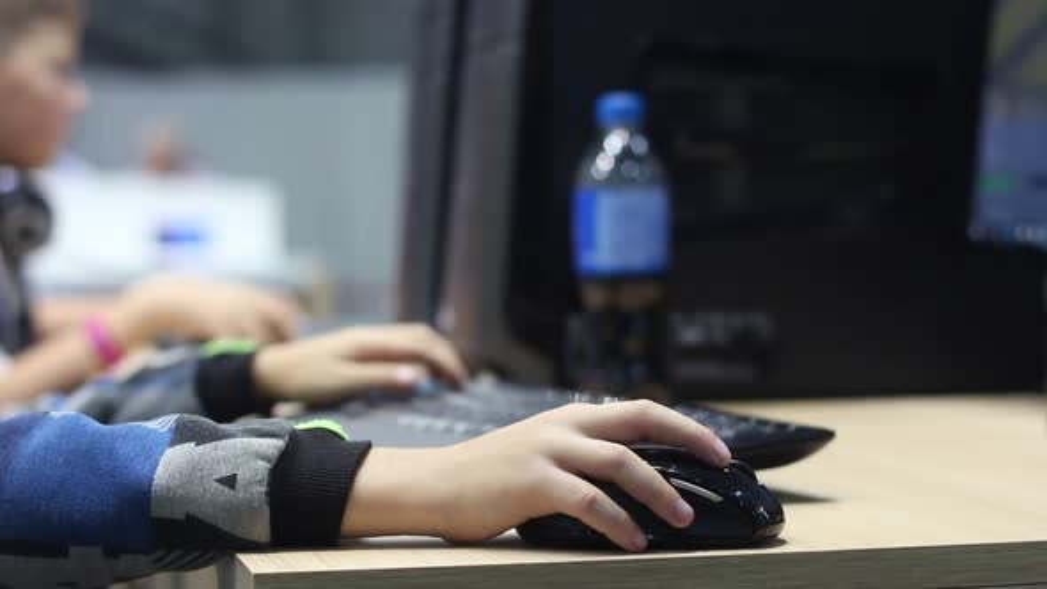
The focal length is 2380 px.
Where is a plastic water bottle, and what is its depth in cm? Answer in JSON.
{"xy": [620, 256], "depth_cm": 150.1}
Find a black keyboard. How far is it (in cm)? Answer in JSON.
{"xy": [531, 400], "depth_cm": 126.9}
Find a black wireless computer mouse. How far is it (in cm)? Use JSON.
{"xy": [701, 488], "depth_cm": 95.0}
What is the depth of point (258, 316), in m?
1.81
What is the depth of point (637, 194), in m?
1.52
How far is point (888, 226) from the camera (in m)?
1.62
